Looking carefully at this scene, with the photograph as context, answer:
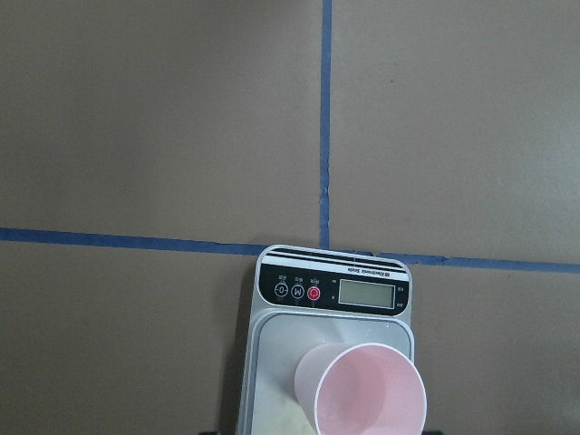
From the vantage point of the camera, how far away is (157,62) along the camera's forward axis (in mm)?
380

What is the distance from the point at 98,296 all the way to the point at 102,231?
2.09 inches

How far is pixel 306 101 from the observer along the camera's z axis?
0.414 metres

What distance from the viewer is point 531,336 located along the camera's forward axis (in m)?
0.442

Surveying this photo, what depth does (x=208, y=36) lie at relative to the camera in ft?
1.303

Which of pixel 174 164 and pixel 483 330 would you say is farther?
pixel 483 330

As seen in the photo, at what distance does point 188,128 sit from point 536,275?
39.3 cm

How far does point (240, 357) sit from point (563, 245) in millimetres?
376

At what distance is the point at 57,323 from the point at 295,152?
24.8cm

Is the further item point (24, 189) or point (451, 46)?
point (451, 46)

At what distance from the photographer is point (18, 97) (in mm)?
346

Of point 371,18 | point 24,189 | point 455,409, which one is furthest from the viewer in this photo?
point 371,18

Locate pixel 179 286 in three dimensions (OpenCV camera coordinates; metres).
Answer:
(-0.093, 0.057, 0.357)

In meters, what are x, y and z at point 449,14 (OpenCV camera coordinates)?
(0.180, -0.232, 0.476)

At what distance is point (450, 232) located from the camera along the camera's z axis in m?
0.435

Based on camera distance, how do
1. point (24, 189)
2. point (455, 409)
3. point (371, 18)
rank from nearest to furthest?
point (24, 189) → point (455, 409) → point (371, 18)

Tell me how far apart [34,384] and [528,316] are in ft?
1.522

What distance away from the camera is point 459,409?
407 millimetres

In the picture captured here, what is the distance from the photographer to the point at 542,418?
0.430m

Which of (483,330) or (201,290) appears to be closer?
(201,290)

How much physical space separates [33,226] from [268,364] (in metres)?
0.217

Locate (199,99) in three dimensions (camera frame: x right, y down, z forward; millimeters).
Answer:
(-83, -111, 386)

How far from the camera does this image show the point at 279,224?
38.8cm
